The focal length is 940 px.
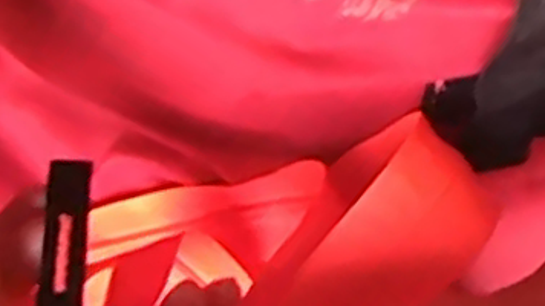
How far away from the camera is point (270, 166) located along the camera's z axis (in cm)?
31.5

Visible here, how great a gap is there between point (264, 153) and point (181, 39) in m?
0.065

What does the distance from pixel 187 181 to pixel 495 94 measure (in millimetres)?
113

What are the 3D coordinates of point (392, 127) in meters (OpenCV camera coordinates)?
(0.038, -0.008, 0.302)

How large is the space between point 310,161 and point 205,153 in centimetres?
3.5

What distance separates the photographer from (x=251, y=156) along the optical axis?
1.027 ft

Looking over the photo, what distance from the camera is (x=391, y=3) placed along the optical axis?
0.249 m

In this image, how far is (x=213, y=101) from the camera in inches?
10.70

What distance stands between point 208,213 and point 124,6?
3.98 inches

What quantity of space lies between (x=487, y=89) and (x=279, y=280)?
0.083 m

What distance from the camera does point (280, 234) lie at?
32.6 cm

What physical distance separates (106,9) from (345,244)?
0.304ft

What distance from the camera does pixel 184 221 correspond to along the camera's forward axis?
1.115ft

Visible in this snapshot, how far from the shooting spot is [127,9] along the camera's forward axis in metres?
0.259

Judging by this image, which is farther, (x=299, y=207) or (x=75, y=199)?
(x=299, y=207)

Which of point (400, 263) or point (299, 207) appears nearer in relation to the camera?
point (400, 263)

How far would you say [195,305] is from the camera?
0.243 m

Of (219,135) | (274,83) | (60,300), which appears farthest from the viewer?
(219,135)

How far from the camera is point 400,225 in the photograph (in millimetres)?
252

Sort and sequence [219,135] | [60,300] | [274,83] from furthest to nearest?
1. [219,135]
2. [274,83]
3. [60,300]

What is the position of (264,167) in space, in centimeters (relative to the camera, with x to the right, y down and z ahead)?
(-0.3, 0.5, 31.5)

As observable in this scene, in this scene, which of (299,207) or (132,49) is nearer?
(132,49)

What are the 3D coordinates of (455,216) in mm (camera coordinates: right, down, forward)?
(50, 17, 256)
